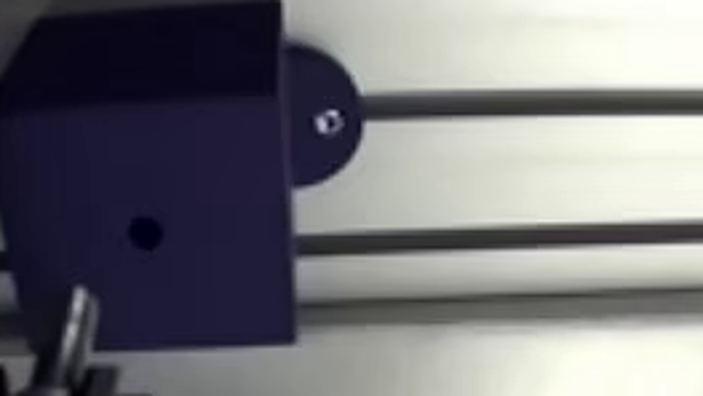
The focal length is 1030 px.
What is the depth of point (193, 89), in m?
0.24
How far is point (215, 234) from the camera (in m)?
0.26
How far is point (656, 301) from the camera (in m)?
0.35
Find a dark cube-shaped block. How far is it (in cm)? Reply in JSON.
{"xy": [134, 129], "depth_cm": 24.4}
